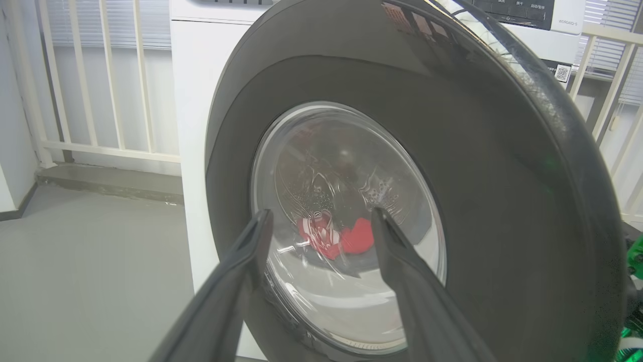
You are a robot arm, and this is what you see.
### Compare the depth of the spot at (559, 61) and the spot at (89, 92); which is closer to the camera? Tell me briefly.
The spot at (559, 61) is closer.

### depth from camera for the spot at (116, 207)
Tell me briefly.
Approximately 4.2 ft.

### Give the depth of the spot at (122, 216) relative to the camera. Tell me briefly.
Close to 3.9 ft.

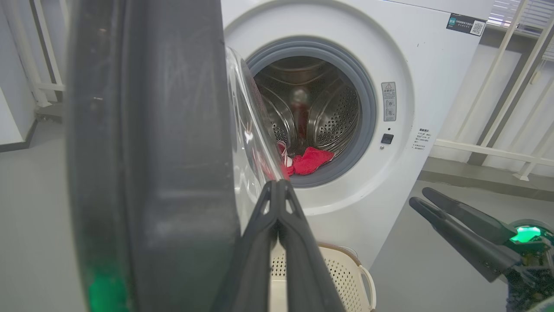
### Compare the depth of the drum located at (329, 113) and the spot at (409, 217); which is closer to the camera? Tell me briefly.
The drum located at (329, 113) is closer.

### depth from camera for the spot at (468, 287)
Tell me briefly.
Approximately 2.3 ft.

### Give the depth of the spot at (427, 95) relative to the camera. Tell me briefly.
Close to 1.3 ft.

